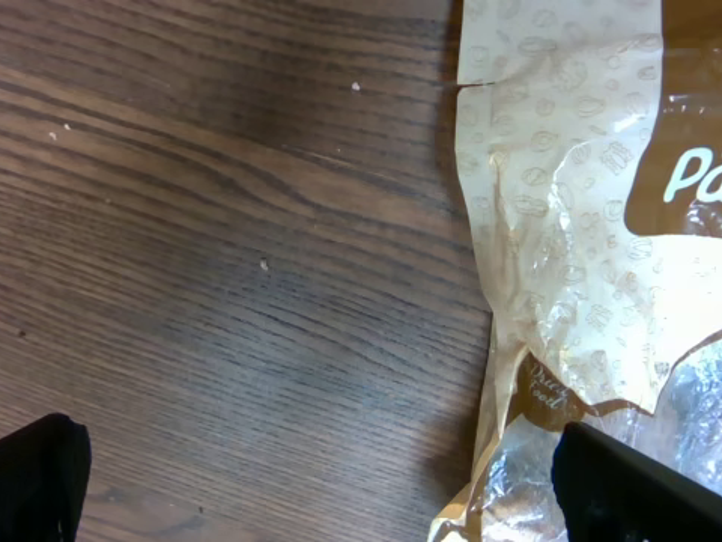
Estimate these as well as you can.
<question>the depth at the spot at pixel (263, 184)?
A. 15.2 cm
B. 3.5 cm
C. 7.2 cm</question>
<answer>A</answer>
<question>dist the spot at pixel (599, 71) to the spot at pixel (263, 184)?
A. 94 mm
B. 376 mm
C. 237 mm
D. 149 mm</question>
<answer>A</answer>
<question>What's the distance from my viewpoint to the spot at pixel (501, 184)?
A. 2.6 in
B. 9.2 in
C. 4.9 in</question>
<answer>C</answer>
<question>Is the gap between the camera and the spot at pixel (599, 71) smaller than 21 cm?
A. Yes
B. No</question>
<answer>A</answer>
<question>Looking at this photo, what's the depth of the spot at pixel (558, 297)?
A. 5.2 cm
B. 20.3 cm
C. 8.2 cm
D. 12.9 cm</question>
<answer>D</answer>
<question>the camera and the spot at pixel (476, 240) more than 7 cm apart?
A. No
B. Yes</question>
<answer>B</answer>
